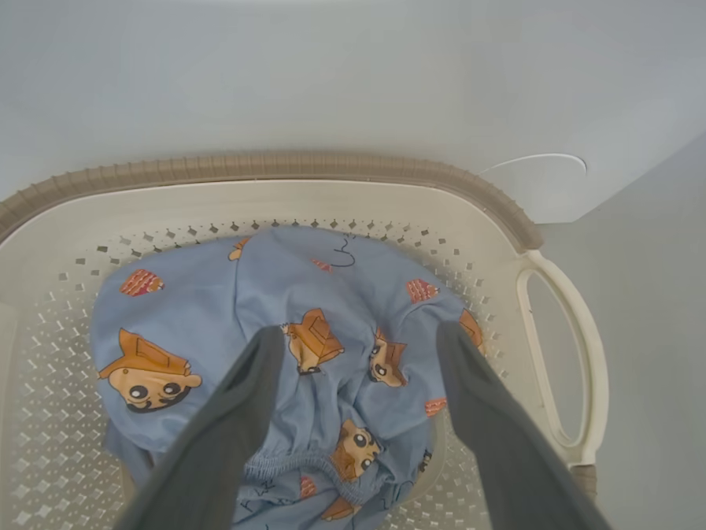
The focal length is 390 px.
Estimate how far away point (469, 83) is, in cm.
17.4
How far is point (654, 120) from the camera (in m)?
0.222
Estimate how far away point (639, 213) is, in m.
0.411
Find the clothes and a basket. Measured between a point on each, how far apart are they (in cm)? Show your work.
Clothes: at (245, 307), depth ≈ 19.9 cm
Basket: at (245, 167), depth ≈ 20.1 cm
Gap in the image plane ≈ 7.2 cm
Depth gap = 20.1 - 19.9 = 0.2 cm
Straight-line distance = √(gap in the image plane² + depth gap²) = √(7.2² + 0.2²) = 7.2 cm
